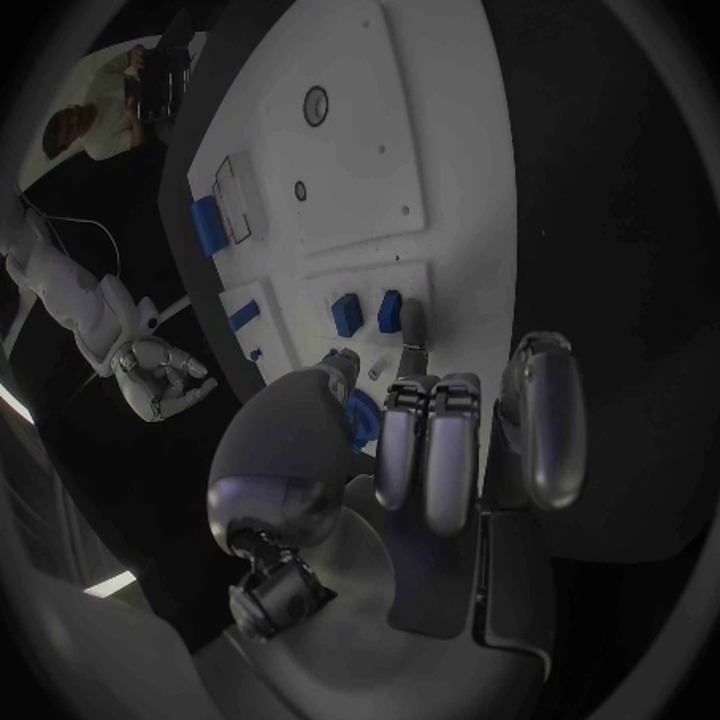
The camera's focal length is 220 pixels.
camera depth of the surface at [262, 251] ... 0.209m
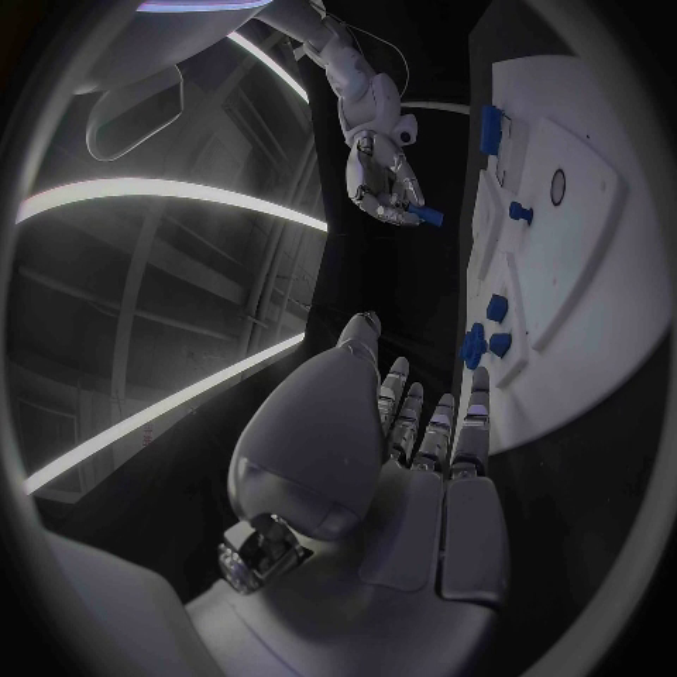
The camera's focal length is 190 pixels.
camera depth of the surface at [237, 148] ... 1.788m
